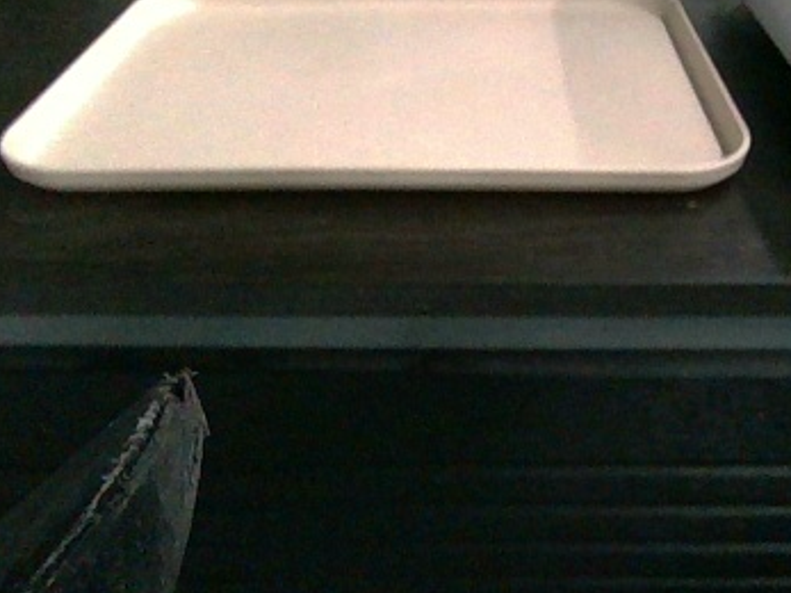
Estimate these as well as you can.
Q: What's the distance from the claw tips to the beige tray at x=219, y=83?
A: Roughly 15.2 in
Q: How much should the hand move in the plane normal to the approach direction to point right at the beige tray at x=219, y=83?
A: 5.4 in left, 4.4 in down
